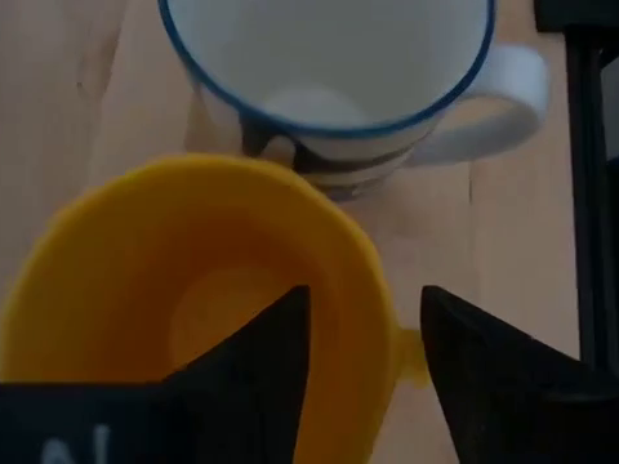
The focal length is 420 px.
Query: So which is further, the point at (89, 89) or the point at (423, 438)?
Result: The point at (89, 89) is deeper.
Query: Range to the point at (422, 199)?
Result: Somewhere near 20.5 cm.
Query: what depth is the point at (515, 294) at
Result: 19.7 cm from the camera.
